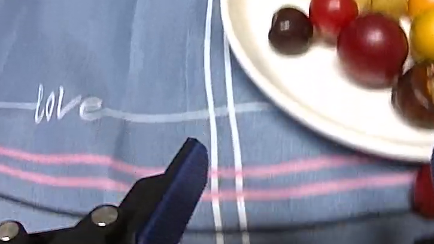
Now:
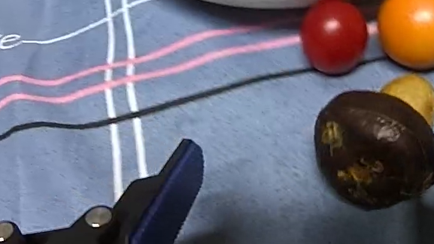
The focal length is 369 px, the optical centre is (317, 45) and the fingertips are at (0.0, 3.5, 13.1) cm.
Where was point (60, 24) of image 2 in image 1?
[151, 102]
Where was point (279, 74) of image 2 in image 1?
[389, 213]
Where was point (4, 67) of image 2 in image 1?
[85, 141]
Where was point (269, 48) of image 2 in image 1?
[380, 186]
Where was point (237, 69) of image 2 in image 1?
[351, 205]
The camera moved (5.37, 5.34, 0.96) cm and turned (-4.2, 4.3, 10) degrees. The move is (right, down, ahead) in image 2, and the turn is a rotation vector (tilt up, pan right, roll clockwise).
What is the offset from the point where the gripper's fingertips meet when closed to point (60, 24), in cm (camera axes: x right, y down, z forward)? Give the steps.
Match in image 1: (151, 102)
Lens distortion: too large to triangulate
Depth by eye ≈ 19.7 cm
Right of the camera ≈ -16.7 cm
Down from the camera ≈ -1.4 cm
From the fingertips = (right, down, depth) - fingertips = (-16.7, -1.4, 19.7) - (0.0, 3.5, 13.1) = (-16.7, -4.9, 6.6) cm
If I closed now, would that point be between the fingertips? no
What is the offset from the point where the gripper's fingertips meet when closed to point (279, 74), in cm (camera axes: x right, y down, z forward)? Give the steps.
Match in image 1: (389, 213)
Lens distortion: too large to triangulate
Depth by eye ≈ 17.0 cm
Right of the camera = (x - centre x) · depth / focal length = (279 - 317) · 17.0 / 369 = -1.8 cm
Down from the camera = (y - centre y) · depth / focal length = (74 - 45) · 17.0 / 369 = 1.3 cm
From the fingertips = (right, down, depth) - fingertips = (-1.8, 1.3, 17.0) - (0.0, 3.5, 13.1) = (-1.8, -2.2, 3.9) cm
If I closed now, would that point be between the fingertips? no
